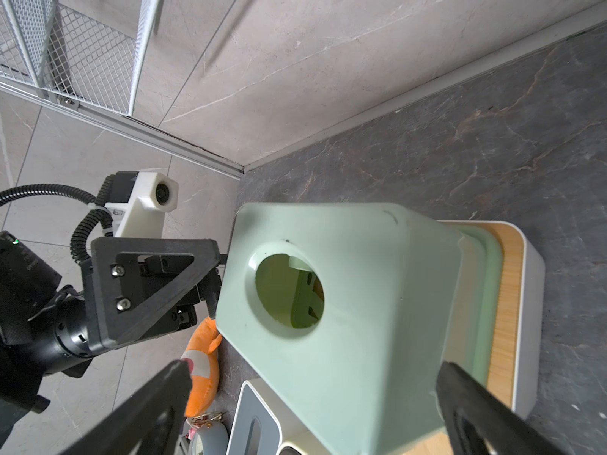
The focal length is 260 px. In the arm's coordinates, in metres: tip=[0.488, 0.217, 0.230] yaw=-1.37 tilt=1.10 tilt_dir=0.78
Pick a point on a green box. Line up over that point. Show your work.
Green box: at (360, 315)
Spot straight below the gripper: (356, 369)
Error right in the picture ≈ 0.004 m
Error up in the picture ≈ 0.021 m
Picture right, in the arm's axes = (cos(yaw), sin(yaw)) = (cos(-1.37), sin(-1.37)) = (0.199, -0.980)
Picture up, in the arm's axes = (-sin(yaw), cos(yaw)) = (0.980, 0.199)
Move = error right * picture right + error up * picture up = 0.004 * (0.199, -0.980) + 0.021 * (0.980, 0.199) = (0.021, 0.000) m
Goal = tip + move = (0.488, 0.217) + (0.021, 0.000) = (0.509, 0.217) m
Length of the move = sqrt(0.021^2 + 0.000^2) = 0.021 m
Lined up already (within 0.02 m)? 0.021 >= 0.02, so no
